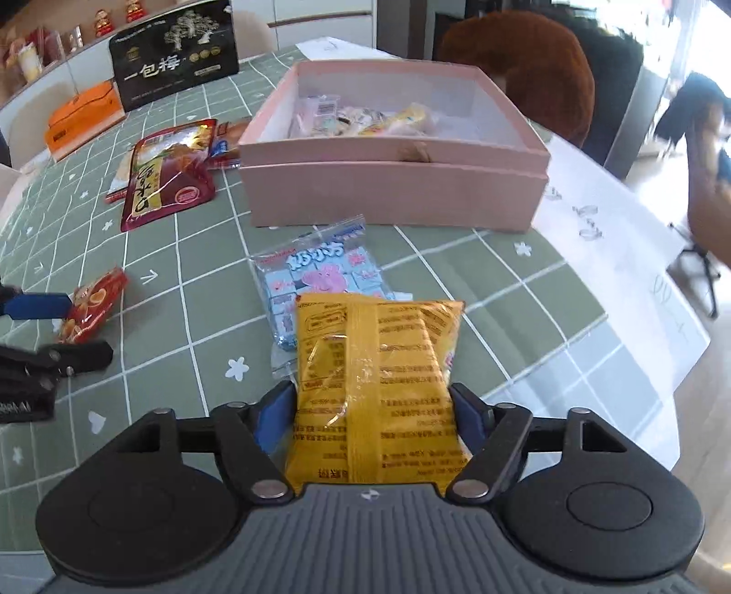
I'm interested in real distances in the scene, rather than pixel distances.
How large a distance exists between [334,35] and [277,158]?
4.604 feet

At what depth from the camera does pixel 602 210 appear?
0.254 meters

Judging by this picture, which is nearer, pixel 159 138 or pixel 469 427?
pixel 469 427

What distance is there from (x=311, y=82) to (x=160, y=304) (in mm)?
278

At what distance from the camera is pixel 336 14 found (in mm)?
1038

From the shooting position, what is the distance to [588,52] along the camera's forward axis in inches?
46.13

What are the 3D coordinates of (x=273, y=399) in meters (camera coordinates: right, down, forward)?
(-0.032, 0.030, 0.107)

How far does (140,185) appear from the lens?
0.255 metres

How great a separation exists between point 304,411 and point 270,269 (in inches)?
4.45

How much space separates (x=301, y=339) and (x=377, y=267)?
9.4cm

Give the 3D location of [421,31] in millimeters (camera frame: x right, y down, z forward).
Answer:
(482, -2549, 2356)

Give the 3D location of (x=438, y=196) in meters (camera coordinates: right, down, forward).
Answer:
(0.045, -0.073, 0.214)

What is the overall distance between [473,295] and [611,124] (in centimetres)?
197.8

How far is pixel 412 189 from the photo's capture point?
209 millimetres

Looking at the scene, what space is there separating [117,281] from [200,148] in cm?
16.2

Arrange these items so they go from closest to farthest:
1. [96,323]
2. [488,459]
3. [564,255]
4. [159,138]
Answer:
[488,459] < [96,323] < [564,255] < [159,138]

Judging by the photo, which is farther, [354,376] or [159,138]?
[159,138]

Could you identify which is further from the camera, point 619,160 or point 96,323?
point 619,160

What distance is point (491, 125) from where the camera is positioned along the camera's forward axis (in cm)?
28.0

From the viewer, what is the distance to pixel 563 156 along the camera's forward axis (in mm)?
290

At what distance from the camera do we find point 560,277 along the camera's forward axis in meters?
0.213

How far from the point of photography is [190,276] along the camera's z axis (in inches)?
8.35

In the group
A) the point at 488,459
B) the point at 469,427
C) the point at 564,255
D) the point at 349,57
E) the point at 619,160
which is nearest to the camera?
the point at 488,459
